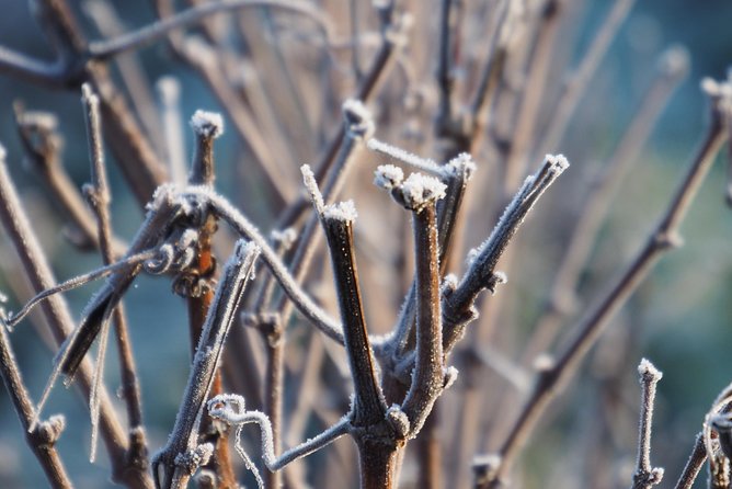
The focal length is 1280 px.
Guess how far the bare twig at 614,295 is from the lens. No need to be exact.
Answer: approx. 44 cm
The vertical branch at 107,254 or the frost-covered branch at 352,310, farther from camera?
Answer: the vertical branch
how far is it the bare twig at 614,295 to the vertical branch at 107,254
No need to be exact.
Answer: approx. 18 cm
Answer this for the image: the point at 46,70 closer to the camera than the point at 198,228?
Answer: no
Report the point-to-point distance between the frost-covered branch at 352,310 and the point at 198,228. No need to be exact.
Answer: approx. 5 cm
how far away is the point at 391,352 from the camera in this shot
No need to be exact.
Answer: approx. 31 cm
